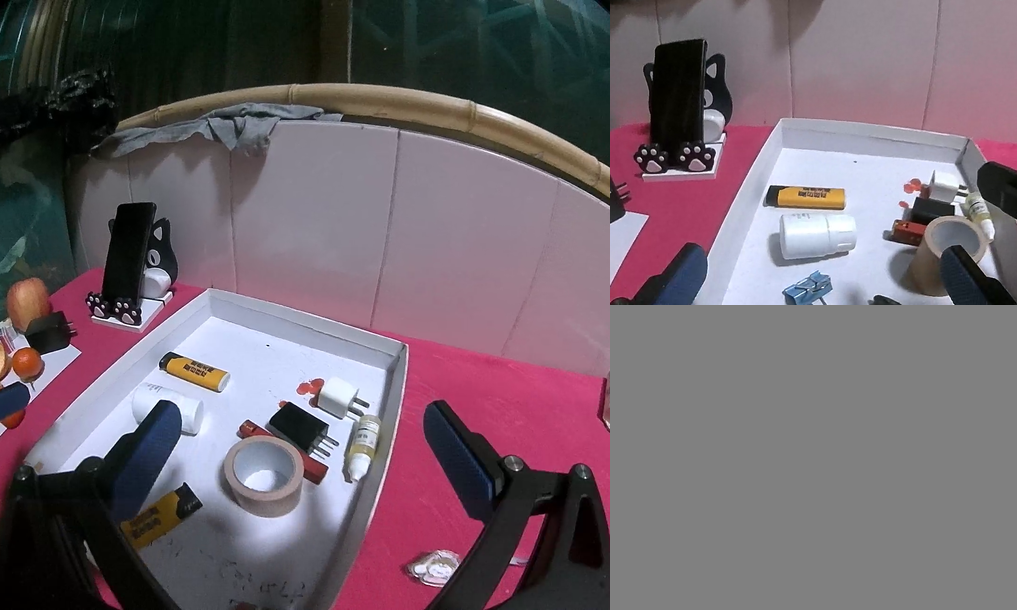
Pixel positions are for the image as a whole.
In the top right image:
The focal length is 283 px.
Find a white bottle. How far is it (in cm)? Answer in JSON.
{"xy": [815, 241], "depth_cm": 20.9}
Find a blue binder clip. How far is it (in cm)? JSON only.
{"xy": [809, 290], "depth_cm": 19.2}
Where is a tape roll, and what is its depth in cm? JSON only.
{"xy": [928, 270], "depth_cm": 18.9}
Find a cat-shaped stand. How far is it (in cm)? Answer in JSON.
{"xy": [721, 89], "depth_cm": 33.7}
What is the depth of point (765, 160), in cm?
30.0
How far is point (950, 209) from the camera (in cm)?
24.9
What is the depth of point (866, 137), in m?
0.344
